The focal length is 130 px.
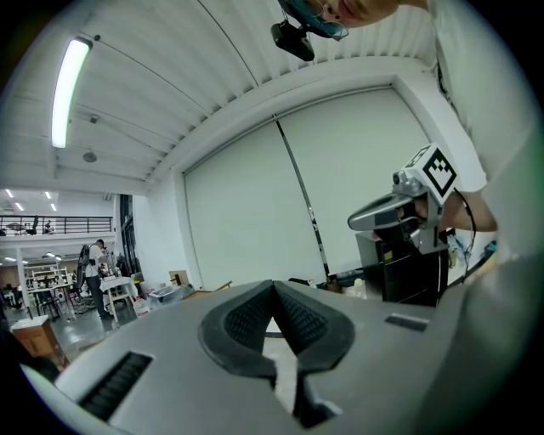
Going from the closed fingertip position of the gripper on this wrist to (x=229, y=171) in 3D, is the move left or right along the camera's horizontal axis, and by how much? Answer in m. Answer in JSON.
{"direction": "left", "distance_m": 0.598}

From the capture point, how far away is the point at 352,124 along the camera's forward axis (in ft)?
3.783

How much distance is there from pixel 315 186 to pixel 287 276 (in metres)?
1.048

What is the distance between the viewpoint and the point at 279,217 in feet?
4.711

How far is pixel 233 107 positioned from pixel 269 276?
7.258 feet

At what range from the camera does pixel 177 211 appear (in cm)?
177.3

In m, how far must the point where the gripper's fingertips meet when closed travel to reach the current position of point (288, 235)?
1.307

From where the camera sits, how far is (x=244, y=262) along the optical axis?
1.570 meters

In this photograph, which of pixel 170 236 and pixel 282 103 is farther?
pixel 170 236

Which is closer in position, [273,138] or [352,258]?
[352,258]

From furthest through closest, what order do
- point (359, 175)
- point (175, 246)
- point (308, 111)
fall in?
1. point (175, 246)
2. point (308, 111)
3. point (359, 175)

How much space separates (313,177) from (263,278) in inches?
51.26

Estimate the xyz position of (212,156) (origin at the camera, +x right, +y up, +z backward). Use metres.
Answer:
(-0.934, 0.957, -1.803)

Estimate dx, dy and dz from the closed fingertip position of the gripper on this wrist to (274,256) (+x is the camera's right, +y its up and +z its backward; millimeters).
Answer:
(19, -391, -1335)

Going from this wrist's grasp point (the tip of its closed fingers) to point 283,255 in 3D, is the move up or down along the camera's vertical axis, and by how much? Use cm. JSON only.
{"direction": "down", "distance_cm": 37.1}

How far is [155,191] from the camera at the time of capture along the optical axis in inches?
82.38

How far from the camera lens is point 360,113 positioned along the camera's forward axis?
1107mm

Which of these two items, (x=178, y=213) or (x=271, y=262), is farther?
(x=178, y=213)

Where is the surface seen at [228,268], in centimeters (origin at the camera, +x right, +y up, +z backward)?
(-59.7, -70.5, -164.9)

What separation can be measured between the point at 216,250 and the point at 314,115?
2219mm

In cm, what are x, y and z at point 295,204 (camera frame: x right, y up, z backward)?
(25.7, 14.6, -138.1)

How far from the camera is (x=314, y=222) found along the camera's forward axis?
1313 millimetres

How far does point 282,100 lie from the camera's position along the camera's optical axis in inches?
48.67

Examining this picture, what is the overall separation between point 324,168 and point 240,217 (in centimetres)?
112.9

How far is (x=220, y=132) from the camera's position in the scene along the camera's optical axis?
4.928ft

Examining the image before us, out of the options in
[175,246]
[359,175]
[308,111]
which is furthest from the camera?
[175,246]

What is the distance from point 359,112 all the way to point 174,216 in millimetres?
2986
